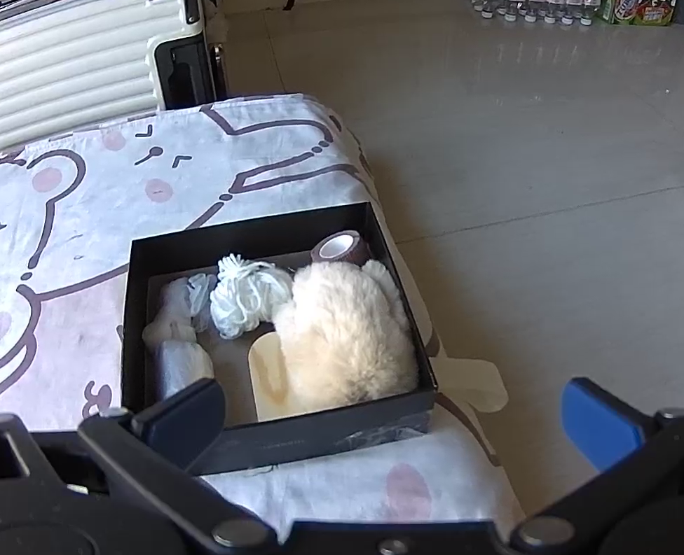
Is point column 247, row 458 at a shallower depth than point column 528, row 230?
Yes.
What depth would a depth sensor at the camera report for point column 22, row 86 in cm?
Its depth is about 56.3 centimeters.
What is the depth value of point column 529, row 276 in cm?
Approximately 67.3 centimeters.
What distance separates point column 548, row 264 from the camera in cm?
Around 68.5 centimeters.
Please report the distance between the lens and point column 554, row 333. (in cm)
61.1 centimeters from the camera.
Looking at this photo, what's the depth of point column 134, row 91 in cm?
Around 62.4 centimeters.
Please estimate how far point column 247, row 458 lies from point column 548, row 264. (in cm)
I'd say 51.8 centimeters.
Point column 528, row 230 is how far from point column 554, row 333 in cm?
It comes to 18.5 centimeters.
